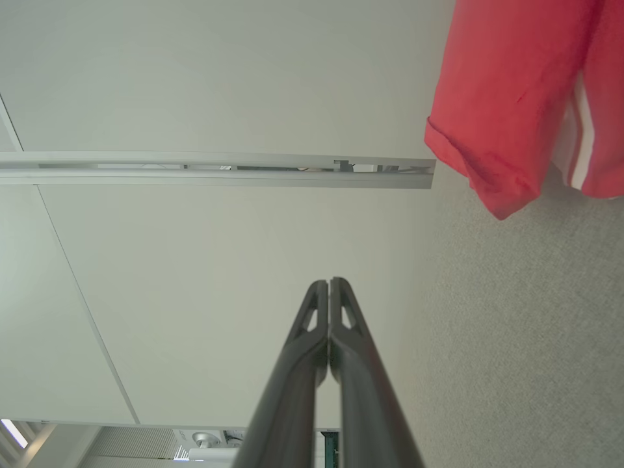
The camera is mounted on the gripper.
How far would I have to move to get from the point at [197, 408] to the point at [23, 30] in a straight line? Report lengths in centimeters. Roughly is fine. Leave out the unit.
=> 114
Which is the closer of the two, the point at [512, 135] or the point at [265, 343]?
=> point at [512, 135]
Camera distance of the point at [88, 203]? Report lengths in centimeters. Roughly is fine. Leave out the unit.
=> 84
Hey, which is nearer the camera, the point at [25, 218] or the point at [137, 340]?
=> point at [25, 218]
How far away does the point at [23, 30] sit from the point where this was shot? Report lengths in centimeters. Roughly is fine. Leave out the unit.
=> 70
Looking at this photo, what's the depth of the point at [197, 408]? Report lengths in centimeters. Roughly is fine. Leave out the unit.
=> 111
